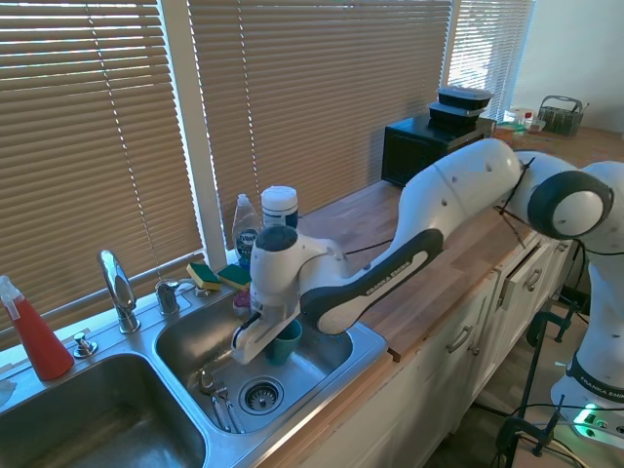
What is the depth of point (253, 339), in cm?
72.4
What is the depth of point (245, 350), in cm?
71.6
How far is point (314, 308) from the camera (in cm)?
61.7
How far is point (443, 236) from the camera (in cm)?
61.4
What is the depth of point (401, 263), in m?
0.600
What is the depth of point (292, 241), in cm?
65.0
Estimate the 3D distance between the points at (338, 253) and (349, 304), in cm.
11.3
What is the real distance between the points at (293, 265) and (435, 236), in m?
0.232
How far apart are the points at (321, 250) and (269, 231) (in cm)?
9.5
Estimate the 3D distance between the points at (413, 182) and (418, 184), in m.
0.013
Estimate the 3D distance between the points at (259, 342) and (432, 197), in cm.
41.5
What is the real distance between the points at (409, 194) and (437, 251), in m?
0.100
